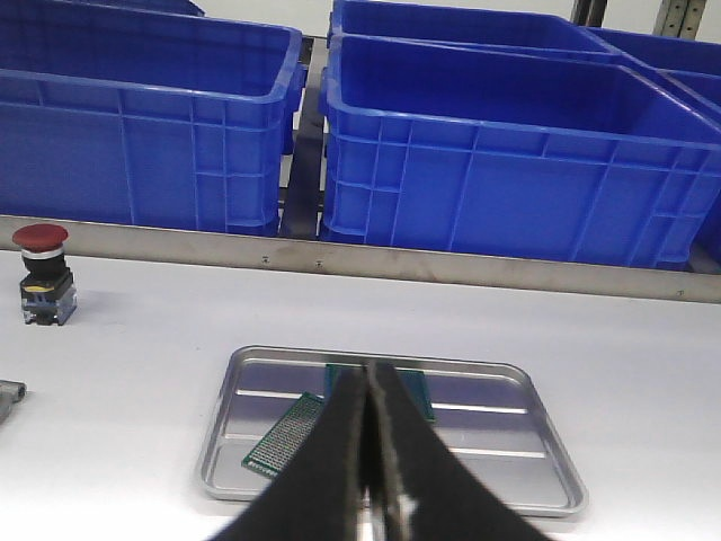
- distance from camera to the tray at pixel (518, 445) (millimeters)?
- 383 mm
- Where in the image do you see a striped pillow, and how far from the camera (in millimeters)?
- not in view
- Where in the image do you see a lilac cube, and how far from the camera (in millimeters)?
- not visible
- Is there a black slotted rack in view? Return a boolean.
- false
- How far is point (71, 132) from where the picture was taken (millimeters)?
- 523 mm
